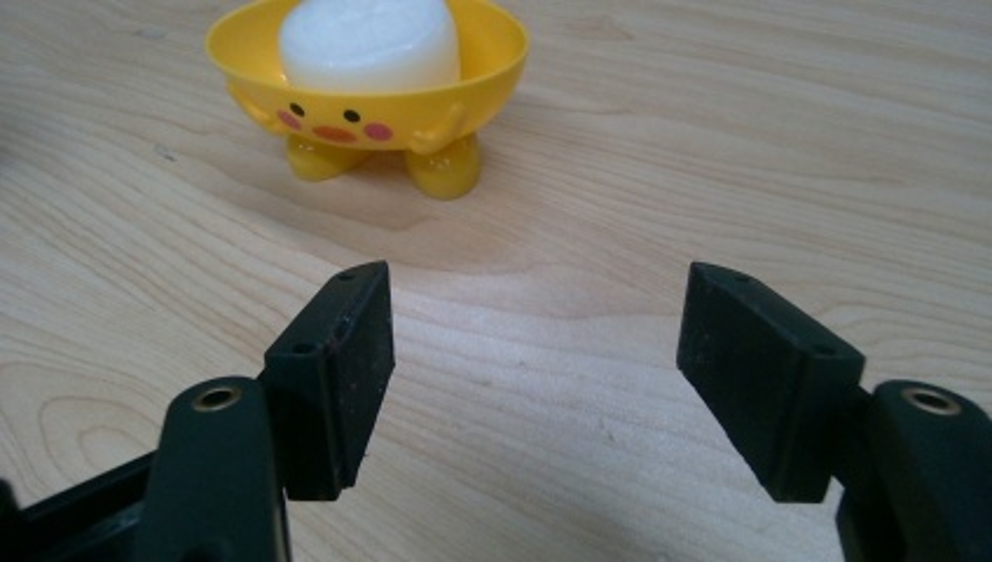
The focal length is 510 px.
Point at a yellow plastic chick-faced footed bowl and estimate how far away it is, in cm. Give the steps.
Position in the image: (424, 122)
Edges: (235, 99), (506, 99)
Size in pixels = 506 - 235 = 271 px
Physical size: about 10.1 cm
Distance = focal length * physical size / size in pixels = 510 * 10.1 / 271 = 19.0 cm
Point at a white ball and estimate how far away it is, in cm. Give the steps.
Position in the image: (359, 45)
Edges: (281, 46), (457, 46)
Size in pixels = 457 - 281 = 176 px
Physical size: about 6.2 cm
Distance = focal length * physical size / size in pixels = 510 * 6.2 / 176 = 18.0 cm
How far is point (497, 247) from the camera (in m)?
0.20
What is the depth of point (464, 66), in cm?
20.7
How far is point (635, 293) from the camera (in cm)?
18.2
